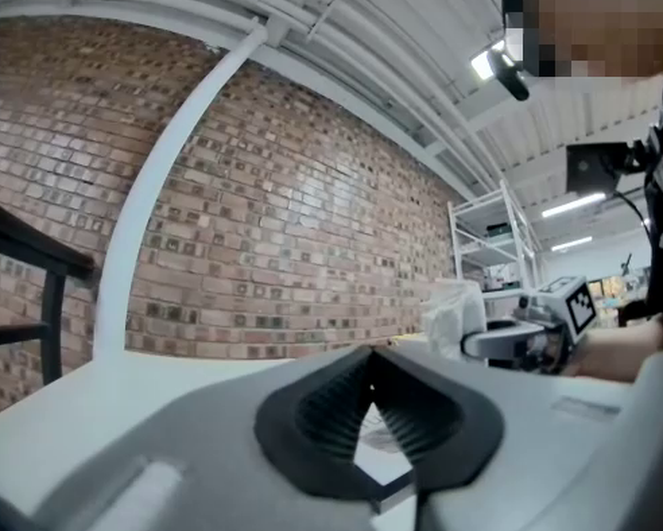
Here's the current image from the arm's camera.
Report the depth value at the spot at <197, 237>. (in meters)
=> 0.700 m
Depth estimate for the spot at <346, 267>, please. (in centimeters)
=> 104.6 cm
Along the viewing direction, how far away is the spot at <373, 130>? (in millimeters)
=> 1395 mm
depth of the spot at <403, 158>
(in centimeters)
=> 153.4 cm
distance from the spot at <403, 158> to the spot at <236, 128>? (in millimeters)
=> 1324 mm
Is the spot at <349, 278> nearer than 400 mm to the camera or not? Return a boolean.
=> False
